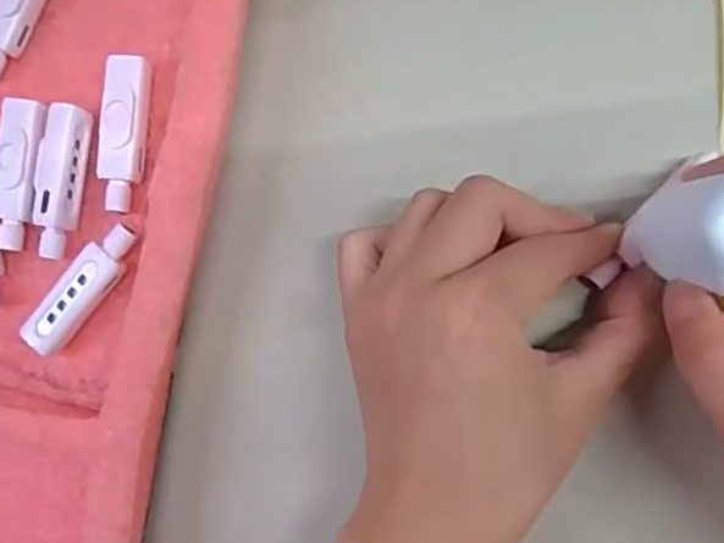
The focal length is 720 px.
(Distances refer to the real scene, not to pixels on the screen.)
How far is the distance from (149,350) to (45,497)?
7.4cm

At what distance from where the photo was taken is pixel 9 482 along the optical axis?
0.262m

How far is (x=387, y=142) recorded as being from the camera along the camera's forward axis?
28.4cm

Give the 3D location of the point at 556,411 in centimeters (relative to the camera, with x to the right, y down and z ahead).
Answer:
(5.7, 4.2, 21.9)

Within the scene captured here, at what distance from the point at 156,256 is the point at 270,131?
0.069m

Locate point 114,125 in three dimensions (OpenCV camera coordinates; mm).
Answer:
(-91, -53, 257)

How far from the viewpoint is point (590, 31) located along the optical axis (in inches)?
11.13

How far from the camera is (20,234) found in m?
0.266

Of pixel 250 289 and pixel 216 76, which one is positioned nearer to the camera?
pixel 216 76

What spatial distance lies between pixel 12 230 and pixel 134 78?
7.4 centimetres

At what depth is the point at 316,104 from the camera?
28.2 cm

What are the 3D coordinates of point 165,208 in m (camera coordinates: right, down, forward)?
(-0.070, -0.022, 0.249)

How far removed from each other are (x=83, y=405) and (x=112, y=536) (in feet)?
0.171

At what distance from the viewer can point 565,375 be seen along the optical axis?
0.722 feet

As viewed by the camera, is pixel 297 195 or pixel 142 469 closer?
pixel 142 469

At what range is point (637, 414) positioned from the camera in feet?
0.873

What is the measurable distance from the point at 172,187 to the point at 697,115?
0.187m

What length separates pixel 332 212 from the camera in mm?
278

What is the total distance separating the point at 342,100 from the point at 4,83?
0.437 ft

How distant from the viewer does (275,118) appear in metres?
0.281
